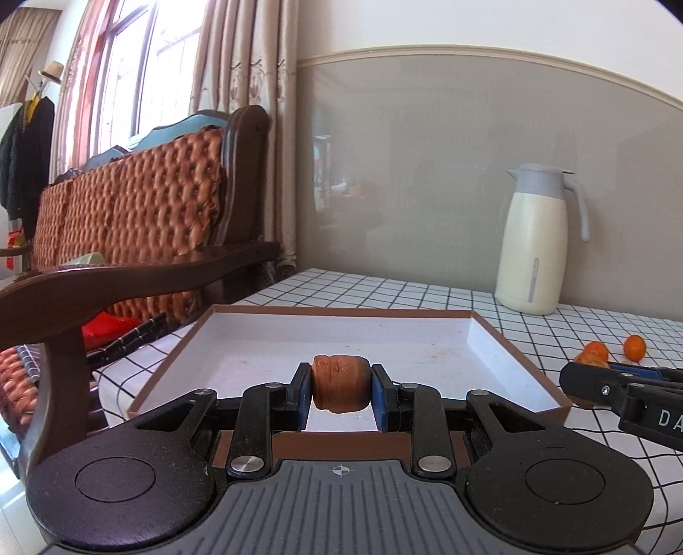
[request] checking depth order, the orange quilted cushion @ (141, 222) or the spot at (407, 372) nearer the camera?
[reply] the spot at (407, 372)
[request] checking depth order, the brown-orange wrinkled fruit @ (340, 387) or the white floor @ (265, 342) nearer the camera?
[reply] the brown-orange wrinkled fruit
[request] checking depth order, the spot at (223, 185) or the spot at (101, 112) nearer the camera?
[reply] the spot at (223, 185)
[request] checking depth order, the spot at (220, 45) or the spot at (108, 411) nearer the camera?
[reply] the spot at (108, 411)
